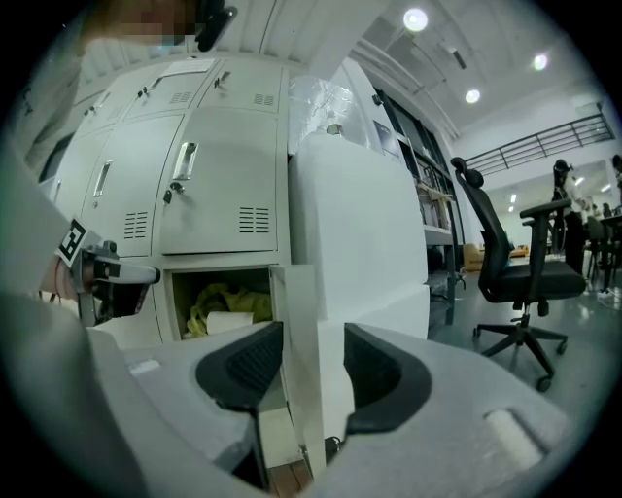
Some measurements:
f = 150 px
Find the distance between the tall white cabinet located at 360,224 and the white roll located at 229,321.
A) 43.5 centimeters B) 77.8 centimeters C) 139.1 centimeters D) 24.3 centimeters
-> A
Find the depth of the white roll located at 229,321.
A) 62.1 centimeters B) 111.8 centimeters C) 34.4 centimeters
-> C
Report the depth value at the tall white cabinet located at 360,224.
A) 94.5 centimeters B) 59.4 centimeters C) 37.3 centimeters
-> C
